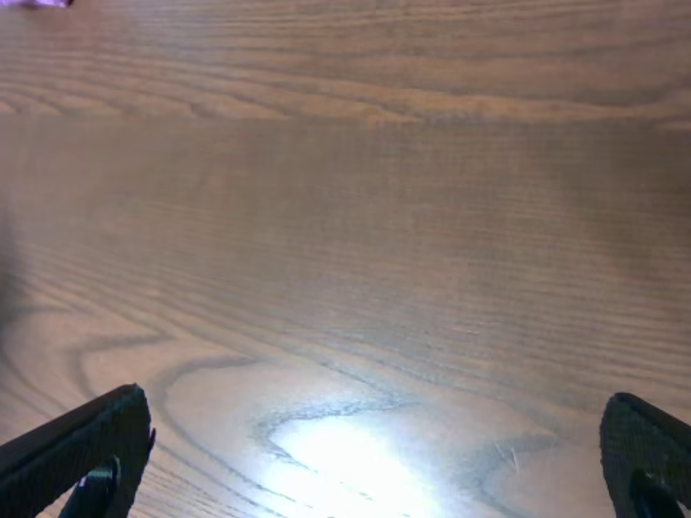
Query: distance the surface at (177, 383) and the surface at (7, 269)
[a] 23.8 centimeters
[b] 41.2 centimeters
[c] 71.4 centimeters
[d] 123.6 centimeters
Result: [a] 23.8 centimeters
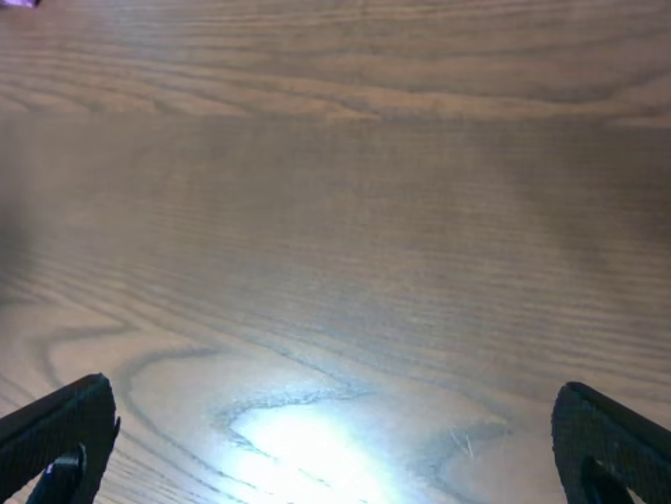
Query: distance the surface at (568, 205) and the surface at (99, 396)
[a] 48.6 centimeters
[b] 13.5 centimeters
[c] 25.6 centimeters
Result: [c] 25.6 centimeters
